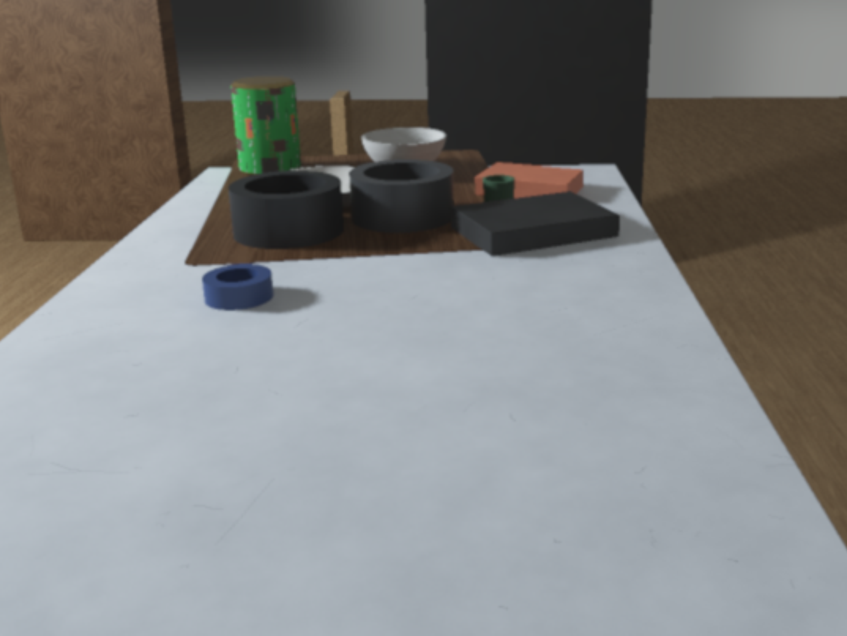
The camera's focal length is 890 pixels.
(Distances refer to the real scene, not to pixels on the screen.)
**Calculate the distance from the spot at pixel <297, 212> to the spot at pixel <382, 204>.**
Around 85 millimeters

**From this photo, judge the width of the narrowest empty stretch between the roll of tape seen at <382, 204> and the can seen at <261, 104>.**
Around 183 millimeters

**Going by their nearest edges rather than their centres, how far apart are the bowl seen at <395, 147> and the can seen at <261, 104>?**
Around 83 millimeters

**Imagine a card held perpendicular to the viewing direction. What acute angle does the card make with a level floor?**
Around 67°

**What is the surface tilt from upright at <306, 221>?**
Around 0°

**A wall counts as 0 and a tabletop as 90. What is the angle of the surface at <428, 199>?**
Around 0°

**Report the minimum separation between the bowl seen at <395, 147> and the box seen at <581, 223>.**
Around 175 millimeters

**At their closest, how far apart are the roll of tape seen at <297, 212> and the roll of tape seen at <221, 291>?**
Around 91 millimeters

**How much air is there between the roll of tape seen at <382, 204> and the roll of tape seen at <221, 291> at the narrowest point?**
Around 164 millimeters

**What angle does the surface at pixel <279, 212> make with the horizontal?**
Around 90°

